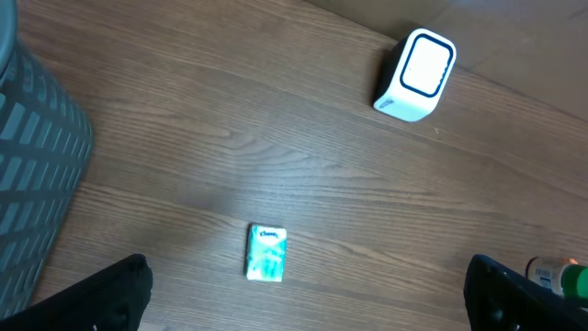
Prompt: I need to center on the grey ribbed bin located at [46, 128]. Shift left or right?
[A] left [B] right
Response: A

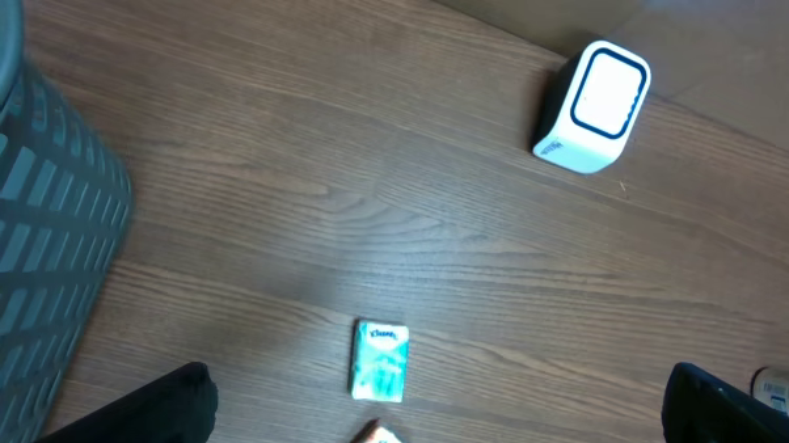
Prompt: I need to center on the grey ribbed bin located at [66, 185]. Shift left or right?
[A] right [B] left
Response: B

